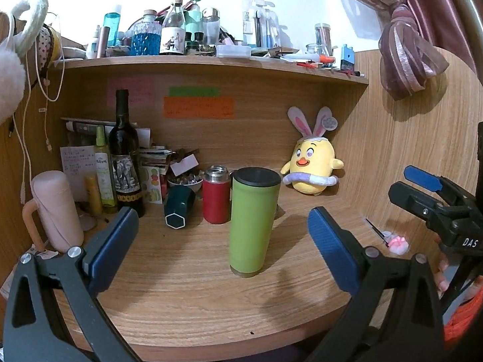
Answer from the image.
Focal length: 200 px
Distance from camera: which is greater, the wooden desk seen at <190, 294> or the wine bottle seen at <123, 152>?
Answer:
wine bottle
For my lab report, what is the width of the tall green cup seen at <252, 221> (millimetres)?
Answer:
61
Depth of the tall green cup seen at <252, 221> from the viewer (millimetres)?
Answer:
262
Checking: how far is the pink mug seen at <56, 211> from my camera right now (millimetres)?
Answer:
251
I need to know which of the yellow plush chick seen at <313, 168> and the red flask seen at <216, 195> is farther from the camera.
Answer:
yellow plush chick
